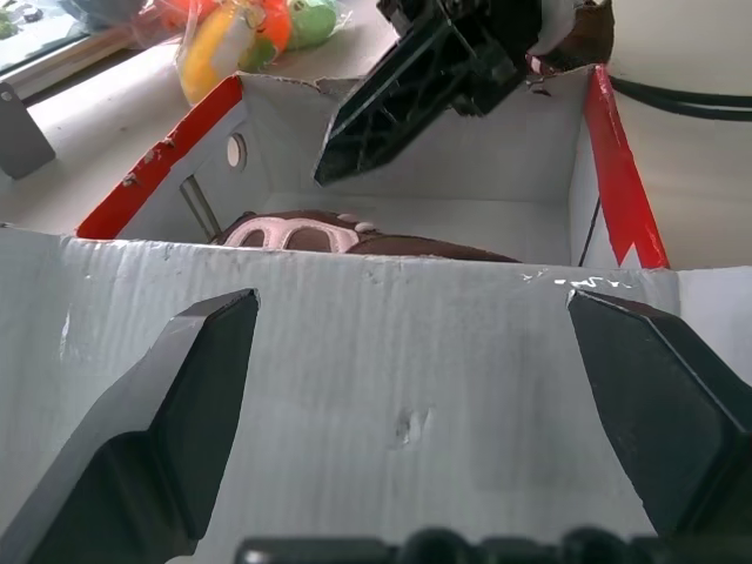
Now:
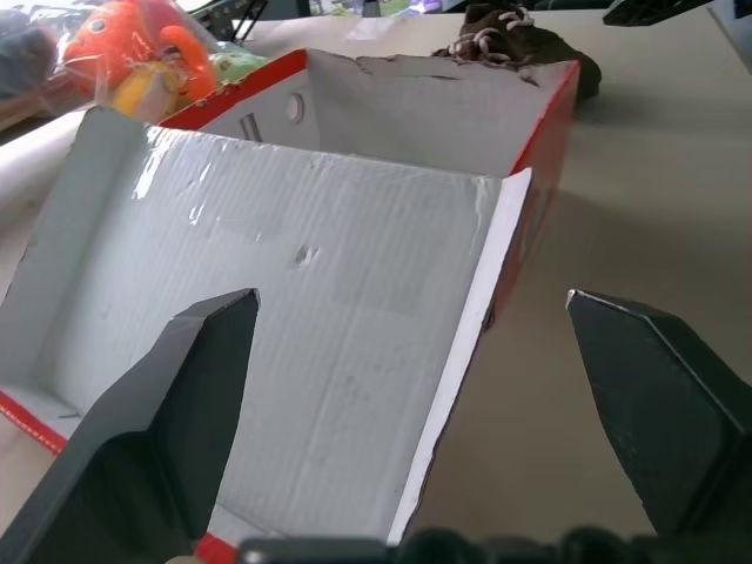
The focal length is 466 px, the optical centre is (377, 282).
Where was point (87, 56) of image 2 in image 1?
out of view
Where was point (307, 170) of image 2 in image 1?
moved
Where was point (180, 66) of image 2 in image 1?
[259, 3]
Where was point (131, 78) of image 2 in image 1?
[216, 12]
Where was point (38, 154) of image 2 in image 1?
[125, 85]
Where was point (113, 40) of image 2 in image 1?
out of view
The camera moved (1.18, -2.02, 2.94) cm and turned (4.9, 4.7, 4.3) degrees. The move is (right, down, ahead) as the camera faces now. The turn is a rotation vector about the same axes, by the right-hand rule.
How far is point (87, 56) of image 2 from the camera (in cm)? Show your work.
In image 1: out of view, so can't triangulate
Estimated depth ≈ 35.7 cm
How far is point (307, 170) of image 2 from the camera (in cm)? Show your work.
In image 1: it moved, so can't triangulate
Estimated depth ≈ 18.2 cm
